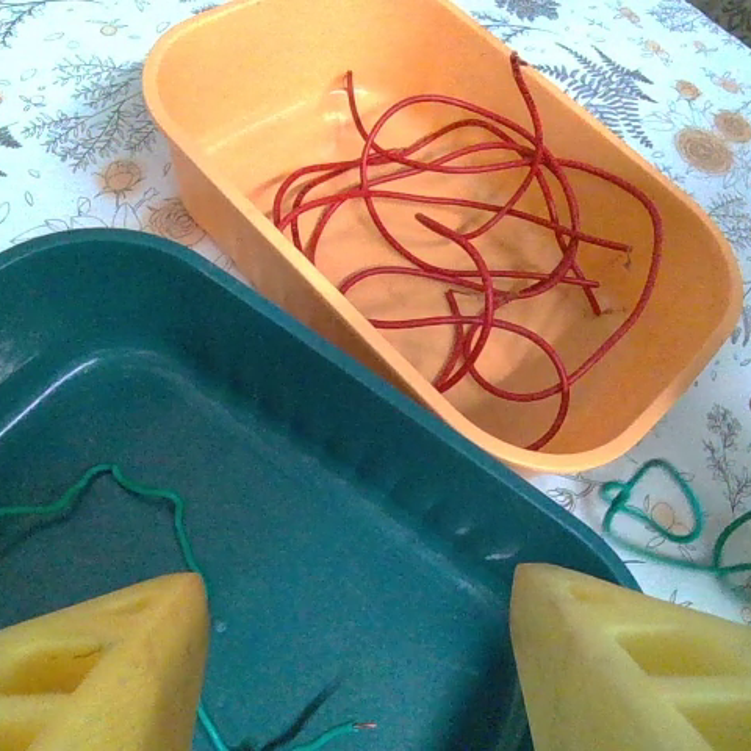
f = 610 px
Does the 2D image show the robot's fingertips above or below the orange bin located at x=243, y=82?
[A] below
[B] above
A
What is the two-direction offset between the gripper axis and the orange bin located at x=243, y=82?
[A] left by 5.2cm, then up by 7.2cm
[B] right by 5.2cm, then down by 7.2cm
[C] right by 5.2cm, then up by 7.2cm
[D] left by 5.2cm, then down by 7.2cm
A
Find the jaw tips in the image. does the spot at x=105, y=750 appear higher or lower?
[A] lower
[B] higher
A
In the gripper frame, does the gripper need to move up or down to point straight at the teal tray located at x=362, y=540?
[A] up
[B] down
B
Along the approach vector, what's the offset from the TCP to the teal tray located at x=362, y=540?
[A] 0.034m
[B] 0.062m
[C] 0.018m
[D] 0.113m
D
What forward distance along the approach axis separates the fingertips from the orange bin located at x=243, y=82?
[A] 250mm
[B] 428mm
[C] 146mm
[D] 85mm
A
